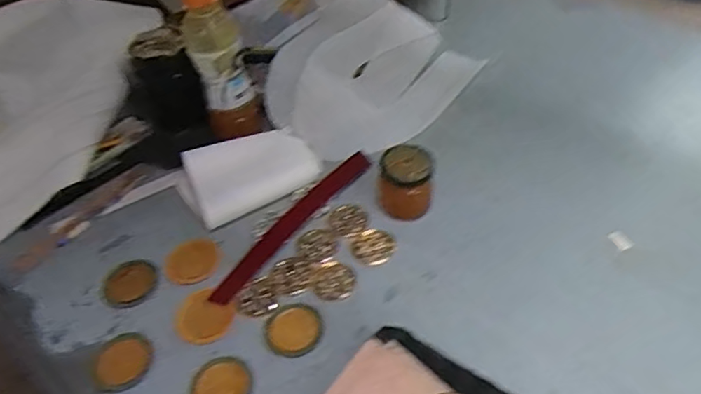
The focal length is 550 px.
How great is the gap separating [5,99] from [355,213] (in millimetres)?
533

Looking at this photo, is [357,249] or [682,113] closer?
[357,249]

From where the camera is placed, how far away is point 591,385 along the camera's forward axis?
48.4 centimetres

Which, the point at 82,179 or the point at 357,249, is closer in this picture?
the point at 357,249

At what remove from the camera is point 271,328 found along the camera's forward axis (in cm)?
54.5

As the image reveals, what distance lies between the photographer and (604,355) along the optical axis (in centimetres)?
50.0

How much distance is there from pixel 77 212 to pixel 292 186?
0.285 meters

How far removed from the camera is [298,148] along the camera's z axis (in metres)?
0.686

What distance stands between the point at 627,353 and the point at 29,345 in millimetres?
580

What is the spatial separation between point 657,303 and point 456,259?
0.193 m

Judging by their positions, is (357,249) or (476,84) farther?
(476,84)

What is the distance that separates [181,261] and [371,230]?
215 mm

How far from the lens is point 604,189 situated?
0.641 m

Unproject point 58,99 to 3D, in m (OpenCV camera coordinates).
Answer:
(-0.408, -0.137, 0.774)

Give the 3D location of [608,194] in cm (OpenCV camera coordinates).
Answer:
(29.6, -0.3, 63.3)

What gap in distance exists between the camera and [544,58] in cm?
79.1

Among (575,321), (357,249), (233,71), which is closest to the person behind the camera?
(575,321)

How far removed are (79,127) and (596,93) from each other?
2.329 feet

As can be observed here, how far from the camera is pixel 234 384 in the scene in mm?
509

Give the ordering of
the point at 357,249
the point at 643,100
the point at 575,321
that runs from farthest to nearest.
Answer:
1. the point at 643,100
2. the point at 357,249
3. the point at 575,321

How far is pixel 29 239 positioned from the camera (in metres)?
0.678

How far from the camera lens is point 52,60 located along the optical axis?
836mm

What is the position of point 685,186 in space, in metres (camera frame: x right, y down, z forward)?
(0.378, -0.012, 0.624)
